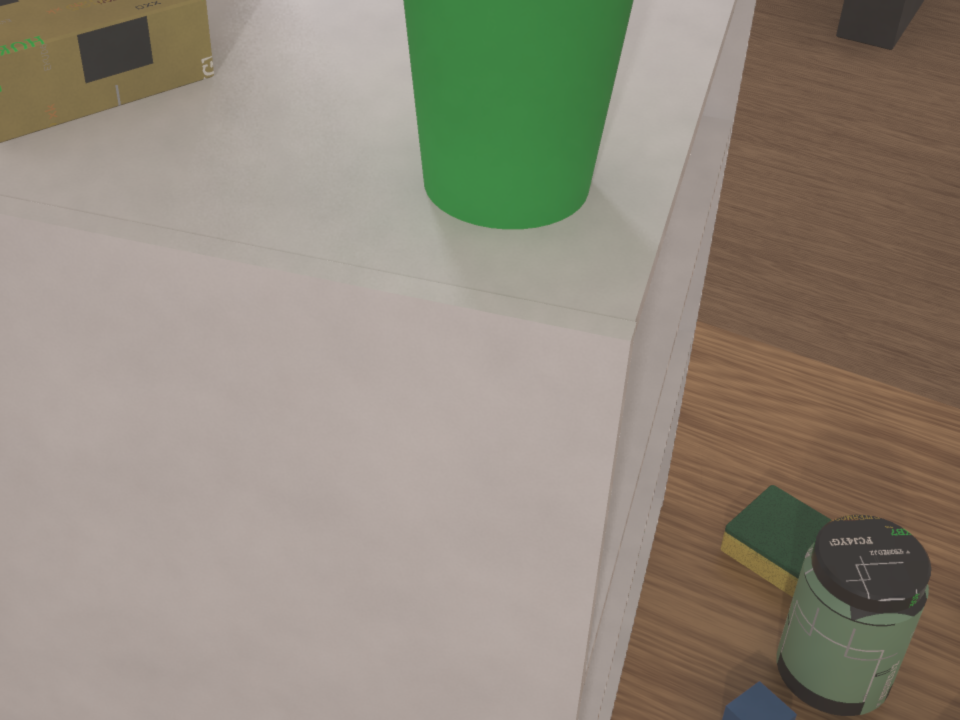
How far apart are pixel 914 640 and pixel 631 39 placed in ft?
1.858

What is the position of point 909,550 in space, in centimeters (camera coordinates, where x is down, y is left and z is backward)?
(11.6, -26.3, -77.6)

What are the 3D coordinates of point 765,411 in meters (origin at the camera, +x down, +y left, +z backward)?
(0.043, -0.236, -1.049)

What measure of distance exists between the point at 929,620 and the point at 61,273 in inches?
27.81

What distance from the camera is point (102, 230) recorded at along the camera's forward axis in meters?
0.358

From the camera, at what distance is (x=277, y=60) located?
1.450 ft

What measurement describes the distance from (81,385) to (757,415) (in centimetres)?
73.8

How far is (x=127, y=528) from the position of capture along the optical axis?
1.435 feet

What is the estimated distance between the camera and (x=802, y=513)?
92.4 cm

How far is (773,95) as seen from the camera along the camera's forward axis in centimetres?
298.9

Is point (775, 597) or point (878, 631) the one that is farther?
point (775, 597)

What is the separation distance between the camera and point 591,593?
392 millimetres

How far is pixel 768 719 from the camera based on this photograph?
0.782 m

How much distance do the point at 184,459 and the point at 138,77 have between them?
12.5 centimetres

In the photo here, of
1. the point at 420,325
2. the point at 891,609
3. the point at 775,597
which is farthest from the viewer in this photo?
the point at 775,597

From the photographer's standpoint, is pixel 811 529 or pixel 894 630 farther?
pixel 811 529

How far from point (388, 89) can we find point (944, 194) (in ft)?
8.125

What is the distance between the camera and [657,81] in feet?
1.445

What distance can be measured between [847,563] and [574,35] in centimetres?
52.6

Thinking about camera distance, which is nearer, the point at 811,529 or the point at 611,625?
the point at 611,625

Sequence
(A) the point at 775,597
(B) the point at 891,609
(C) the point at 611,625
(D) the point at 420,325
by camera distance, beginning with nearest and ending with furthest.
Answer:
(D) the point at 420,325 < (C) the point at 611,625 < (B) the point at 891,609 < (A) the point at 775,597

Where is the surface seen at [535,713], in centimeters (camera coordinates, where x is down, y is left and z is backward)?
(12.2, -1.9, -43.8)

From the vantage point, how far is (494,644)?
16.57 inches
